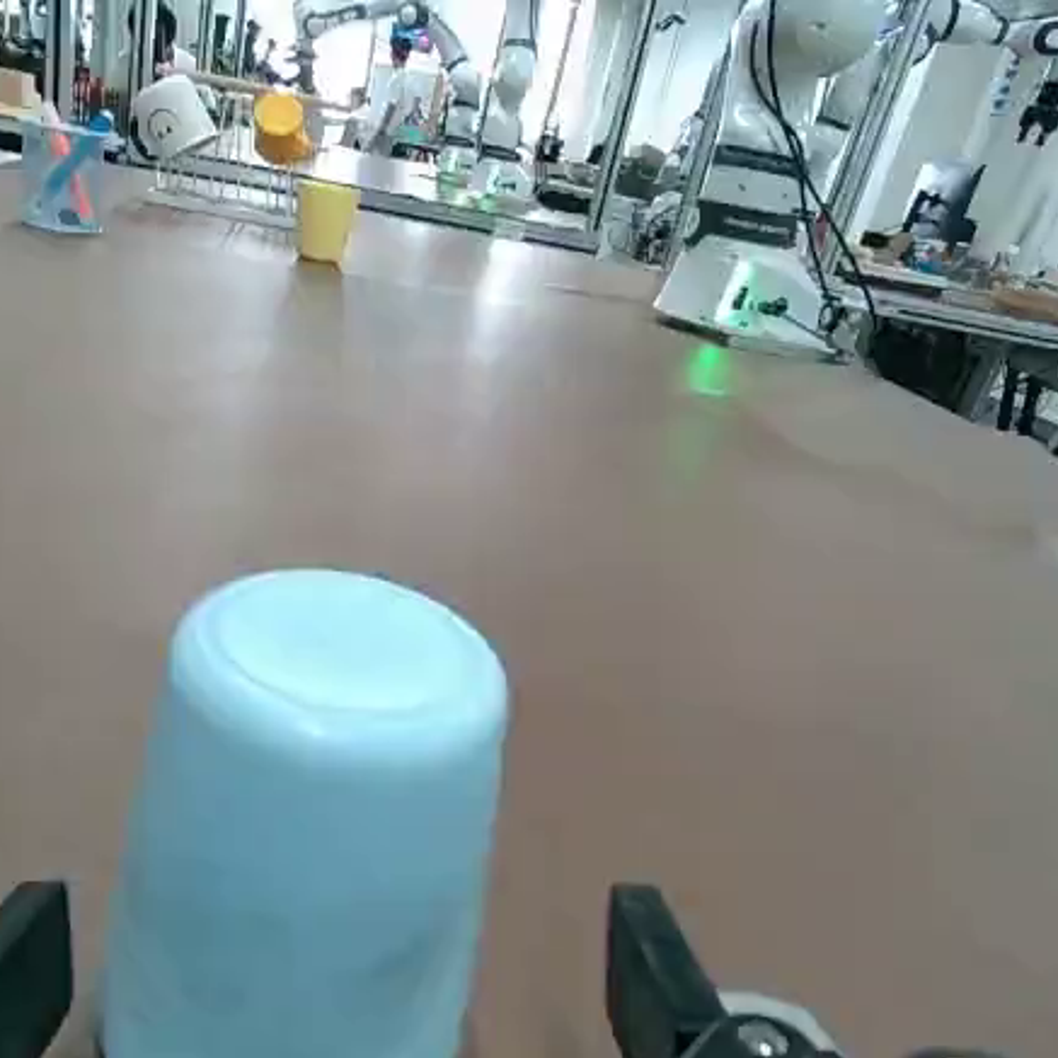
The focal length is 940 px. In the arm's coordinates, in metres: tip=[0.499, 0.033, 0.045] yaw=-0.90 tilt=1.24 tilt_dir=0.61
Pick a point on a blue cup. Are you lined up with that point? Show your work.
Blue cup: pixel (306, 858)
Where the gripper would land if it went straight down: (344, 899)
Offset right in the picture ≈ -0.007 m
Offset up in the picture ≈ -0.009 m, ignoring height (the point only appears above the landing spot because of the viewpoint)
Picture right, in the arm's axes = (cos(yaw), sin(yaw)) = (cos(-0.90), sin(-0.90)) = (0.622, -0.783)
Picture up, in the arm's axes = (-sin(yaw), cos(yaw)) = (0.783, 0.622)
Move = offset right · picture right + offset up · picture up = -0.007 · (0.622, -0.783) + (-0.009) · (0.783, 0.622) = (-0.011, 0.000) m
Goal = tip + move = (0.499, 0.033) + (-0.011, 0.000) = (0.488, 0.033) m
Distance to move = √((-0.011)² + 0.000²) = 0.011 m
Lined up (within 0.02 m)? 0.011 < 0.02, so yes
